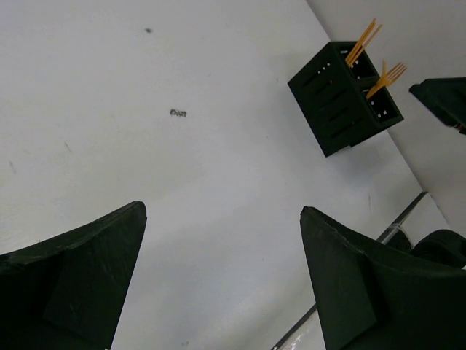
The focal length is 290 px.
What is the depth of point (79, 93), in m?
0.405
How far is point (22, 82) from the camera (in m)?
0.373
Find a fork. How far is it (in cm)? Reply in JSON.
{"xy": [389, 78], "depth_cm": 56.5}
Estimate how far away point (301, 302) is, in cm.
45.9
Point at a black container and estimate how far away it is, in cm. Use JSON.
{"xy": [329, 90], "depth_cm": 55.6}
